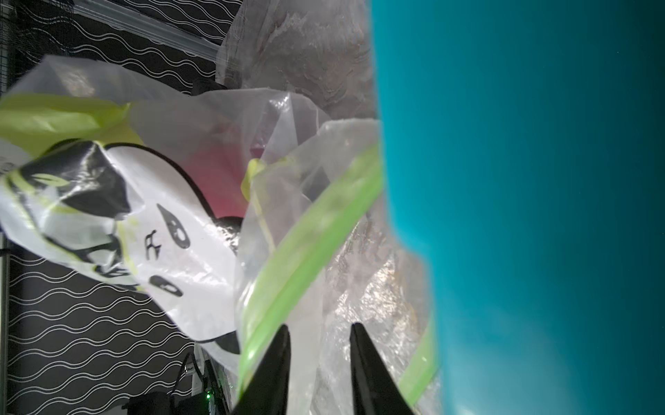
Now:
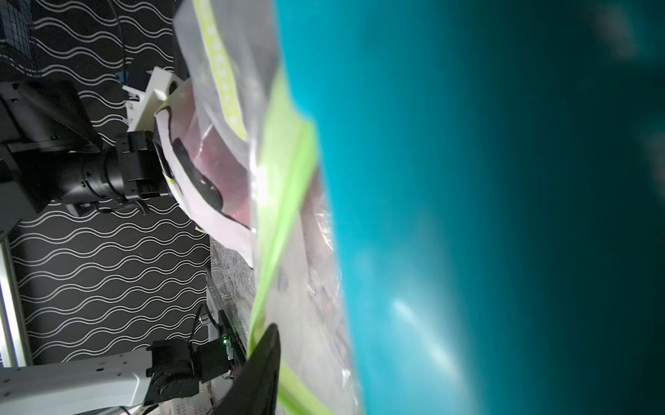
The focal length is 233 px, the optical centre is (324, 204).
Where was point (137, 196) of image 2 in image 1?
hidden
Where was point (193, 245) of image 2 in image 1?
hidden
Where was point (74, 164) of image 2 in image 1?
hidden
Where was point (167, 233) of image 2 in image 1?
hidden
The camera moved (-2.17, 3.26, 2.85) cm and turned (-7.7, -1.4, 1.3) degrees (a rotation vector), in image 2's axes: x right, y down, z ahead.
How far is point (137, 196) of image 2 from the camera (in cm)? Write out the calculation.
Same point in image 1: hidden, so can't triangulate
Depth ≈ 23.7 cm
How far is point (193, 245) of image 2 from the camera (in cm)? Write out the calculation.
Same point in image 1: hidden, so can't triangulate
Depth ≈ 68.8 cm
